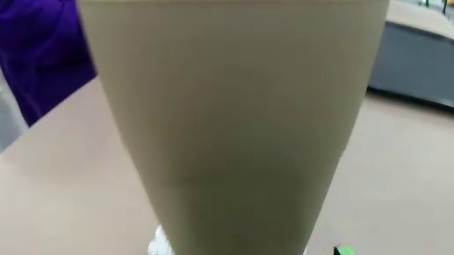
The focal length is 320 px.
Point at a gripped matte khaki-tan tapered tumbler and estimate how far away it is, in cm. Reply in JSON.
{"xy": [233, 58], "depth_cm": 5.6}
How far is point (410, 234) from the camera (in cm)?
19.9
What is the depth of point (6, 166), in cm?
24.1
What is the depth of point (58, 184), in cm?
22.7
